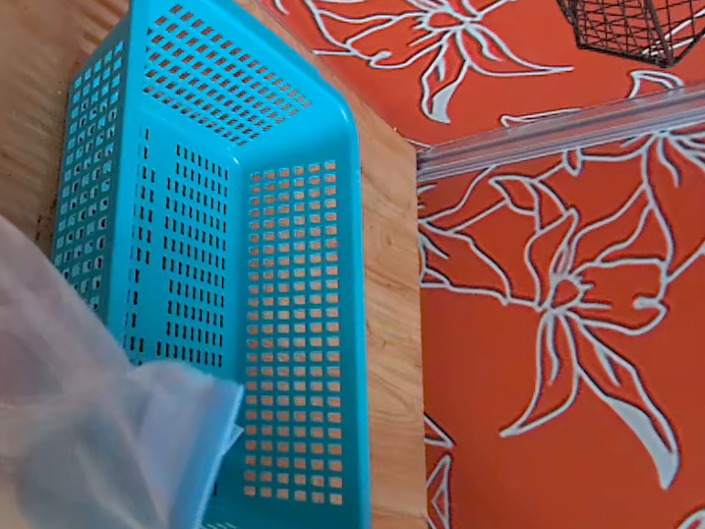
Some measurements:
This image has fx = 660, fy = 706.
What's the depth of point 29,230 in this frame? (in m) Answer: 0.388 m
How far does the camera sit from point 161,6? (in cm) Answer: 40.2 cm
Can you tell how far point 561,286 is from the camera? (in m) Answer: 0.936 m
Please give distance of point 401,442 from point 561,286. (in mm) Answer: 285 mm
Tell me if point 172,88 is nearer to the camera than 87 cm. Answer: Yes
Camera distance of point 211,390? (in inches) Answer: 4.9 in
